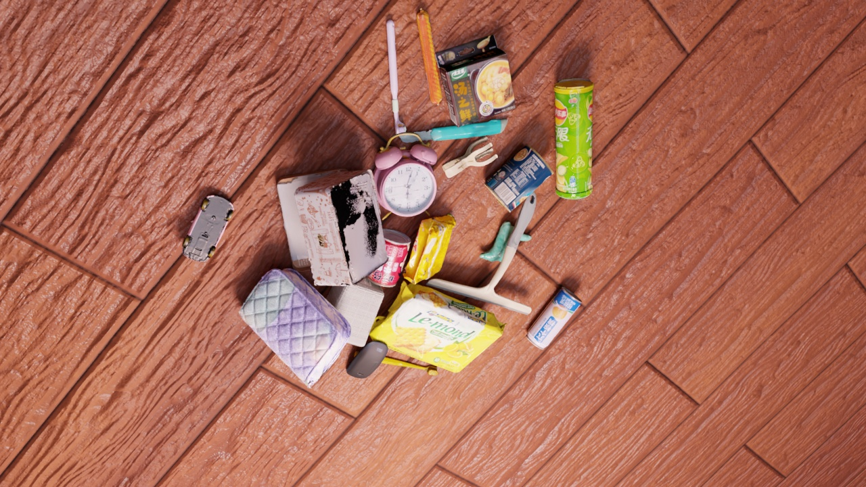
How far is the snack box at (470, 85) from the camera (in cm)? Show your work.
Opposite edges: (467, 42), (488, 120)
Real size across the view ≈ 14.1 cm
Size in the image = √((488 − 467)² + (120 − 42)²) = 81 px
Focal length ≈ 620 px
Distance from the camera = focal length × real size ÷ size in the image = 620 × 14.1 ÷ 81 = 107.9 cm
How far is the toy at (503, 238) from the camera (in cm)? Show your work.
Opposite edges: (509, 221), (482, 259)
Real size across the view ≈ 9.2 cm
Size in the image = √((509 − 482)² + (259 − 221)²) = 47 px
Distance from the camera = focal length × real size ÷ size in the image = 620 × 9.2 ÷ 47 = 121.4 cm
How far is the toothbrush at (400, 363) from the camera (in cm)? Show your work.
Opposite edges: (355, 352), (438, 372)
Real size across the view ≈ 17.9 cm
Size in the image = √((438 − 355)² + (372 − 352)²) = 85 px
Distance from the camera = focal length × real size ÷ size in the image = 620 × 17.9 ÷ 85 = 130.6 cm
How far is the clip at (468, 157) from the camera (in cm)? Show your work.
Opposite edges: (442, 169), (492, 143)
Real size across the view ≈ 10.2 cm
Size in the image = √((492 − 442)² + (169 − 143)²) = 56 px
Distance from the camera = focal length × real size ÷ size in the image = 620 × 10.2 ÷ 56 = 112.9 cm
